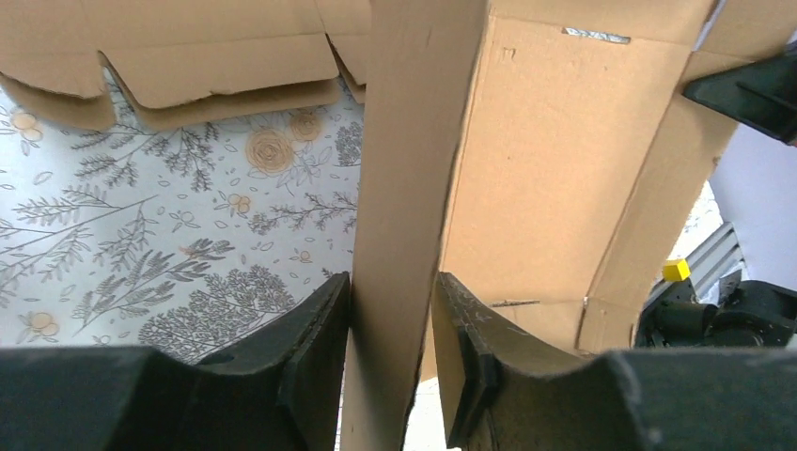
### Which side of centre, left or right, is the only one the part of the floral cloth at pixel (178, 229) is present in?
left

### After a vertical flip (top swapped with bottom), which half of the image would the part of the floral cloth at pixel (178, 229) be in, right or left?
left

### Would shoving the cardboard at pixel (543, 150) leftward bring it closer to the middle of the picture?
yes

